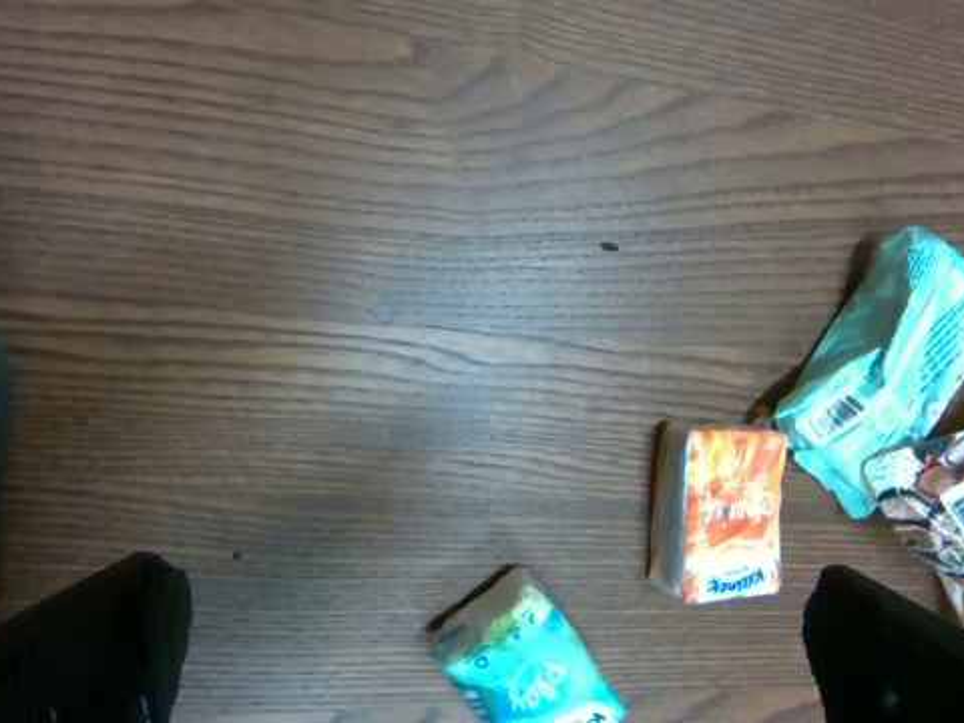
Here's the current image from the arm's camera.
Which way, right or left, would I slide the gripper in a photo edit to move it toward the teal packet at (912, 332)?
right

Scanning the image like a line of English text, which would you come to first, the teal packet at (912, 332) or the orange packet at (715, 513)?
the orange packet

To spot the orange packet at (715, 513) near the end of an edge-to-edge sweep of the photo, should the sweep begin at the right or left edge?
left

